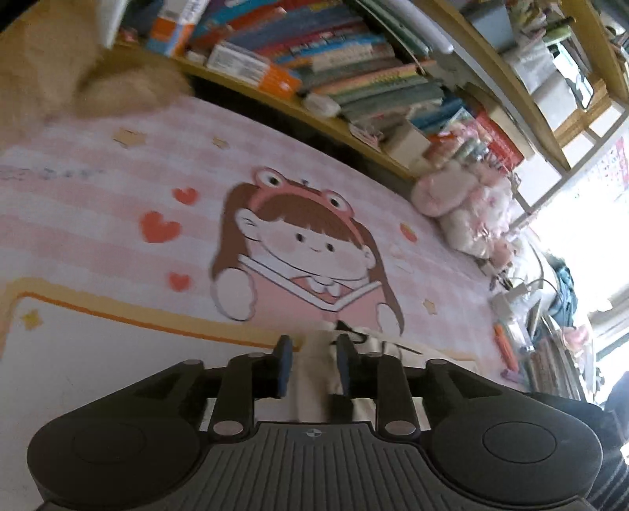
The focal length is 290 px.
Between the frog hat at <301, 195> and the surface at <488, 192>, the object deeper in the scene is the surface at <488, 192>.
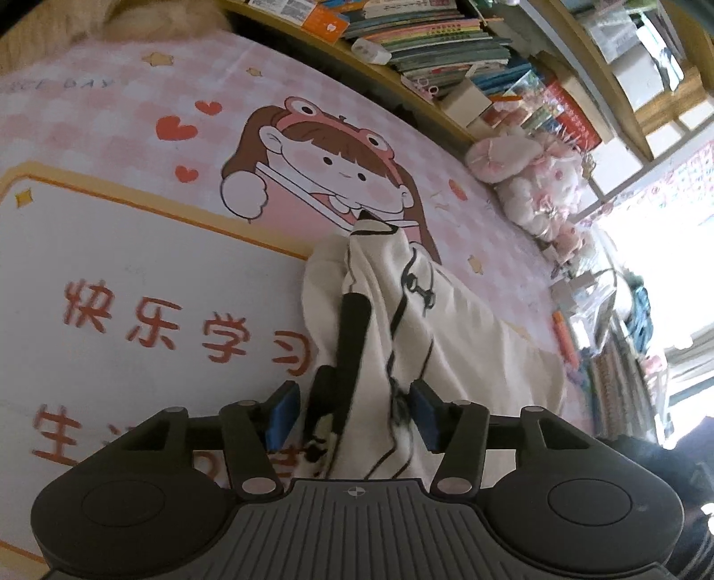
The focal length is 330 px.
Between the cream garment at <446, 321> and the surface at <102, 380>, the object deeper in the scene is the cream garment at <446, 321>.
